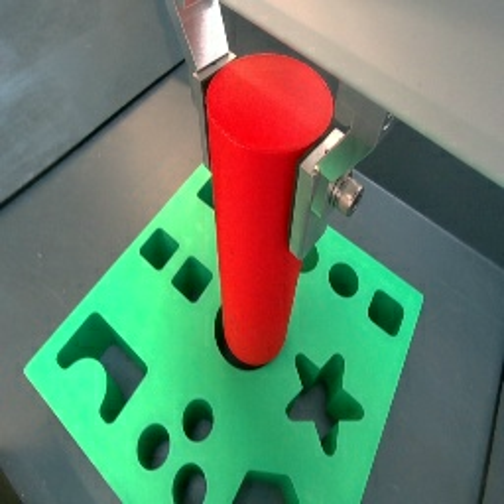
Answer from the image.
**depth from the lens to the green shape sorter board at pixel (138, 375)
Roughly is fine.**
~267mm

